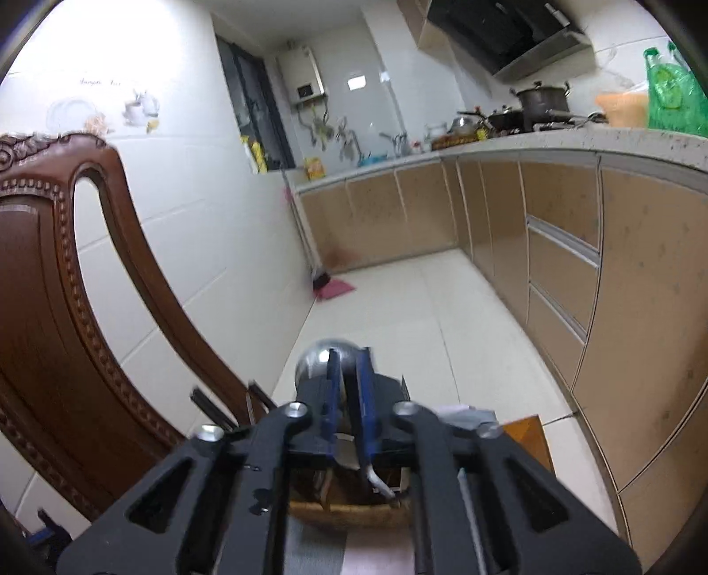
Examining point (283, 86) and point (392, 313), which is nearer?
point (392, 313)

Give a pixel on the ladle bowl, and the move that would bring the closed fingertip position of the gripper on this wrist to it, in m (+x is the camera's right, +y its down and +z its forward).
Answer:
(317, 358), offset (-0.027, 0.020, 0.082)

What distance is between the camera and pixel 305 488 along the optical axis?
215 mm

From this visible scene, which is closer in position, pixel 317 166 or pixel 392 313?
pixel 392 313

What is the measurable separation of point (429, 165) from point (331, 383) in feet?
6.64

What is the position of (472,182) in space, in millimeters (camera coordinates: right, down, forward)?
(645, -558, 1257)

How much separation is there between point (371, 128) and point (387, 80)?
50.5 cm

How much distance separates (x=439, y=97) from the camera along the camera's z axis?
1.69 meters

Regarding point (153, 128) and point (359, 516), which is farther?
point (153, 128)

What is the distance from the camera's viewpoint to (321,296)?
191.6 cm

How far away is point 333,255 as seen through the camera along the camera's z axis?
222.1cm

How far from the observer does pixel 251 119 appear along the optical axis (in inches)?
66.40

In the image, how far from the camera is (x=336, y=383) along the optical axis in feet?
0.32

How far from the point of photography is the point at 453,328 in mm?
1209

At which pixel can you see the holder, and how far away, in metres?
(350, 513), 0.175 metres

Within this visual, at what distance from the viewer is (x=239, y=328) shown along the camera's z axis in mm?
1036

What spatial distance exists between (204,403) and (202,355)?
107 millimetres

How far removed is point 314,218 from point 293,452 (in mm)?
2134

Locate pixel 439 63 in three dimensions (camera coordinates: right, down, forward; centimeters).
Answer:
(71.5, -181.2, 154.0)
